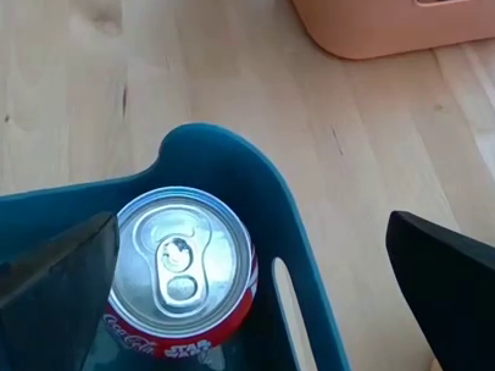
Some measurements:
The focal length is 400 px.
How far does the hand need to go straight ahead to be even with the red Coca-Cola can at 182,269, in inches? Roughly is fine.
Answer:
1 in.
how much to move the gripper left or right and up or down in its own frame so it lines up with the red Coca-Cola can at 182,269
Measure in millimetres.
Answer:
24 mm left, 26 mm down.
